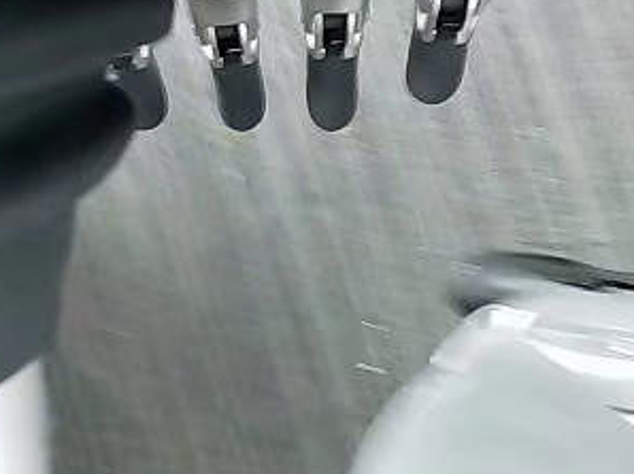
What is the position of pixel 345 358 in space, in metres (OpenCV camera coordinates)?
(0.028, 0.119, 0.672)

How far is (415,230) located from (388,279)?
0.054 meters

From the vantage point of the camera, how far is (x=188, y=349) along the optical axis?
0.699 m

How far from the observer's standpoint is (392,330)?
66.0 centimetres

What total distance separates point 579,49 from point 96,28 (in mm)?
616

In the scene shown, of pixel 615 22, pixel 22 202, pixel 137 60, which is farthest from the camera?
pixel 615 22

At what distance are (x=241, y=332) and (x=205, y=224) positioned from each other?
11.7cm

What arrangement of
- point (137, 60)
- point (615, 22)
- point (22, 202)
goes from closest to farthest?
point (22, 202)
point (137, 60)
point (615, 22)

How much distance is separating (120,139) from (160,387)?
67.3cm

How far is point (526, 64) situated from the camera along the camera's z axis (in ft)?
2.009

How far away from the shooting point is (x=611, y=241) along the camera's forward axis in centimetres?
61.8

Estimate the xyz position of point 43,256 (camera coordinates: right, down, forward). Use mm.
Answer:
(-30, 2, 72)

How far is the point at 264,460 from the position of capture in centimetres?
69.9

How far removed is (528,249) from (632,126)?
0.140 meters

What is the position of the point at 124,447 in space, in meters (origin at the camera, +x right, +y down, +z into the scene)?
(-0.206, 0.225, 0.725)

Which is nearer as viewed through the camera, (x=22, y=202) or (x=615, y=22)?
(x=22, y=202)

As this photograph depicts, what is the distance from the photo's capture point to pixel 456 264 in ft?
2.107

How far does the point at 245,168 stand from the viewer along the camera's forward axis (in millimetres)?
666

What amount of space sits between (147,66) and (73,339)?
61.7 centimetres

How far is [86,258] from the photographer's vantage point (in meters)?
0.708

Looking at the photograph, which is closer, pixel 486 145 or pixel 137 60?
pixel 137 60

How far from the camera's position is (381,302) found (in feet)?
2.161
